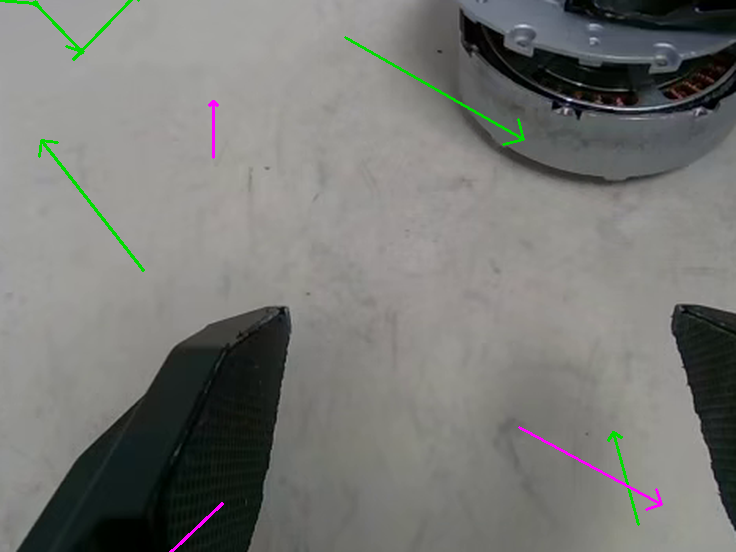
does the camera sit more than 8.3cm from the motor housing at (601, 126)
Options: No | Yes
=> Yes
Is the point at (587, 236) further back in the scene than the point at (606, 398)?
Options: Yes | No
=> Yes
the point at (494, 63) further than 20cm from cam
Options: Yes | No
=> No
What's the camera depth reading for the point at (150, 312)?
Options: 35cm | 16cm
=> 16cm
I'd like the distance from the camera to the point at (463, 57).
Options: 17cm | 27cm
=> 17cm
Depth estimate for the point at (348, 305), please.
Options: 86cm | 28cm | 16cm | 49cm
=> 16cm
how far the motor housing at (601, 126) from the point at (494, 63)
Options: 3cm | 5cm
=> 3cm
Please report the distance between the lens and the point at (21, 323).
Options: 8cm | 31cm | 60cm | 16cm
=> 16cm
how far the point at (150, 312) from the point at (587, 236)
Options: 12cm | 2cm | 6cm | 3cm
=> 12cm
